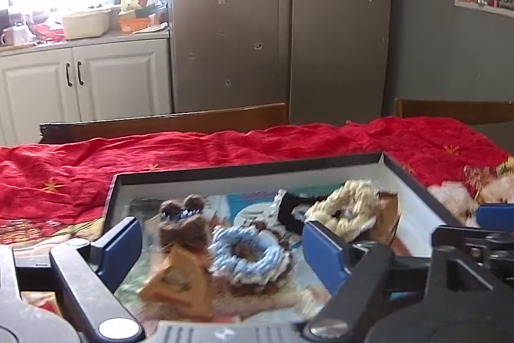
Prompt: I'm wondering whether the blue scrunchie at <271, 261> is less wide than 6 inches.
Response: Yes

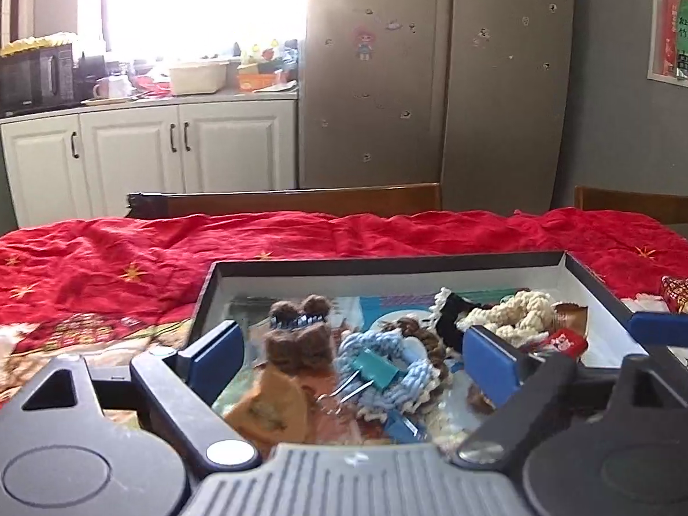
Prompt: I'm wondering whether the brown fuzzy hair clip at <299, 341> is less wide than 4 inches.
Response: Yes

